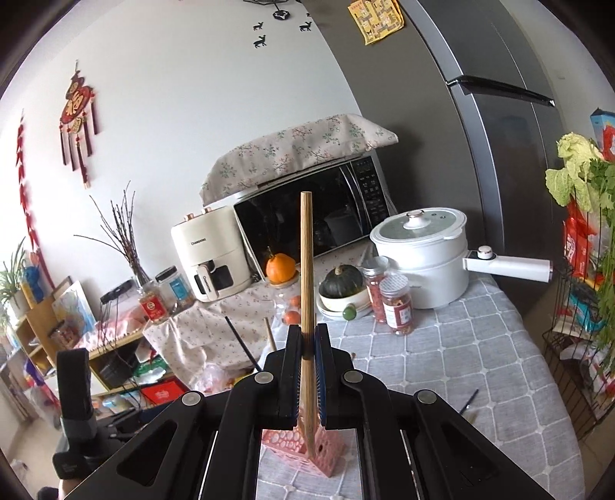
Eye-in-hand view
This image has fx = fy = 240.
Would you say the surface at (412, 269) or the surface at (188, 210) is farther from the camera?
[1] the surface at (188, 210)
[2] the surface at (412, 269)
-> [1]
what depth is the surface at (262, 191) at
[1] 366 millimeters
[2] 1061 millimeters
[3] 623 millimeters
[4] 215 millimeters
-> [3]
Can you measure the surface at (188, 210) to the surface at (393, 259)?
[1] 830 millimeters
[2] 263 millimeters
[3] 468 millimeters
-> [1]
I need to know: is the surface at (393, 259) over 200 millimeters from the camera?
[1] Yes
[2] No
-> [1]
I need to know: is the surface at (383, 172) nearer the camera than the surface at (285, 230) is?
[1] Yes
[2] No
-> [2]
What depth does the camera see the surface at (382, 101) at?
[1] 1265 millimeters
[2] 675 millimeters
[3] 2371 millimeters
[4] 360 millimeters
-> [2]
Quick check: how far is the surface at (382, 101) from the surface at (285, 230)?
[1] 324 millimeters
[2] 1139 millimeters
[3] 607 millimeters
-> [3]
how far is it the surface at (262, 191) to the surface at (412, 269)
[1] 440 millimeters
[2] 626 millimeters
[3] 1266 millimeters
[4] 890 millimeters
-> [1]
